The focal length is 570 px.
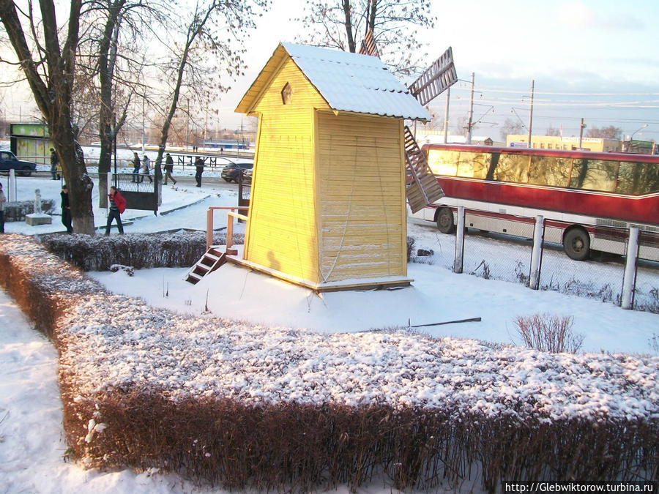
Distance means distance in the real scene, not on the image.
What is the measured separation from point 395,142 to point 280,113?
229cm

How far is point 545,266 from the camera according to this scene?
51.3 ft

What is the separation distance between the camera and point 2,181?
27.4 metres

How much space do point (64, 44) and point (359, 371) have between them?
45.1ft

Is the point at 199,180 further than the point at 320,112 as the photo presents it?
Yes

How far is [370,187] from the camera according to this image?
34.9 feet

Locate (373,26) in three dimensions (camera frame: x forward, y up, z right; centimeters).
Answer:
(2094, 807, 162)

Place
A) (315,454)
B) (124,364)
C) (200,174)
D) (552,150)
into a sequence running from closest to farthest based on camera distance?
(315,454) → (124,364) → (552,150) → (200,174)

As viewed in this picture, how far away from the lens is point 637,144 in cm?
4816

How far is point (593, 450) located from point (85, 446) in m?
4.06

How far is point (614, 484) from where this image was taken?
14.1 ft

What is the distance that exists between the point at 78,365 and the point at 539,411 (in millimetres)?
4176

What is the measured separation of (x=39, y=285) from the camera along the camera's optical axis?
8.92 metres

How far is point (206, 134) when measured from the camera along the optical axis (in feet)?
75.0

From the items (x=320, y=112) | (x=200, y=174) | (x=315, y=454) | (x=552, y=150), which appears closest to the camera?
(x=315, y=454)

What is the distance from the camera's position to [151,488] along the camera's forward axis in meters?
4.49

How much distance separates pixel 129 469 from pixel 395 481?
7.11 ft

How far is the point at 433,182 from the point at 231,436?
839cm

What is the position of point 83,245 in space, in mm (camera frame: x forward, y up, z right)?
(13500, 35, -5797)

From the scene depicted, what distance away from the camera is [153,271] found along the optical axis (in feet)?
46.5

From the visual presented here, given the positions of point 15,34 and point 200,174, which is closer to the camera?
point 15,34

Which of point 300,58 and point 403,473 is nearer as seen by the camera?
point 403,473

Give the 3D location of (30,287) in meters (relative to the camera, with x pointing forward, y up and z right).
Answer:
(9.08, -0.64, -4.75)
